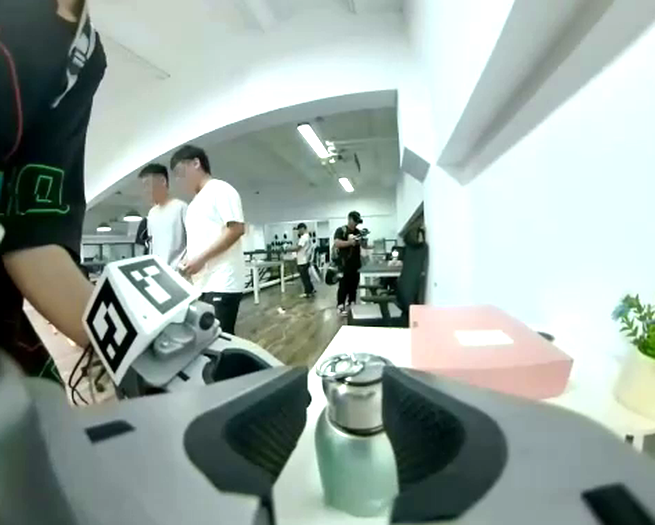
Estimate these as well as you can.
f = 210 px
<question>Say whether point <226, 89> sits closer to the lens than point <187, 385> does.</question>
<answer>Nope</answer>
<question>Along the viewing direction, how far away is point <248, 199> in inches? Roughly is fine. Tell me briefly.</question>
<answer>It's roughly 194 inches from the lens.</answer>
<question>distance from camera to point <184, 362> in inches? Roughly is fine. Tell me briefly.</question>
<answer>Roughly 5 inches.</answer>
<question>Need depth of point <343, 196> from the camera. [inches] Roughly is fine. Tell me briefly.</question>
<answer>Depth: 186 inches.</answer>
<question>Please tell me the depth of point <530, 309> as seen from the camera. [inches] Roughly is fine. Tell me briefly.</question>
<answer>Looks like 19 inches.</answer>
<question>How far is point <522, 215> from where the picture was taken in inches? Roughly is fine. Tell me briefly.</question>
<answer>Roughly 20 inches.</answer>
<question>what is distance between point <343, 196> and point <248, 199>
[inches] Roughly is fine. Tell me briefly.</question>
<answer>Roughly 93 inches in a straight line.</answer>
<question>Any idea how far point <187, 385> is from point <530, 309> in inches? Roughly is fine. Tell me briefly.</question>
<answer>I'd say 32 inches.</answer>
